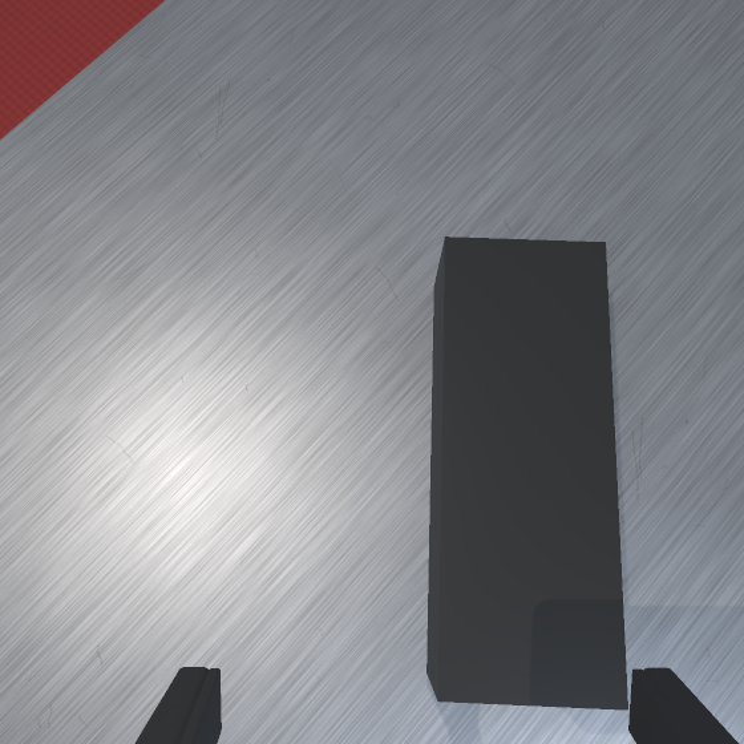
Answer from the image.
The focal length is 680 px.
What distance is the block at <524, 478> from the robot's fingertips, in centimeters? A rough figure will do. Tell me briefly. Straight-line range from the fingertips to the block at <524, 478>: 12cm.
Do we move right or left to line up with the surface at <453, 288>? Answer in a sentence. Horizontally, the surface at <453, 288> is offset from the gripper to the right.
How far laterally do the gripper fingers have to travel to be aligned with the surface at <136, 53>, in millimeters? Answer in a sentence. For the fingers to line up with the surface at <136, 53>, the hand should shift 112mm to the left.
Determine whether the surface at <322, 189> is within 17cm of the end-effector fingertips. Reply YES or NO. NO
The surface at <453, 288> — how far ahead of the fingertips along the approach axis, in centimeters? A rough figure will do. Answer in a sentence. The fingertips would draw even with the surface at <453, 288> after a forward move of 13cm.
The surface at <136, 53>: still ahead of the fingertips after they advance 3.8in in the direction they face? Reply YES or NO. YES
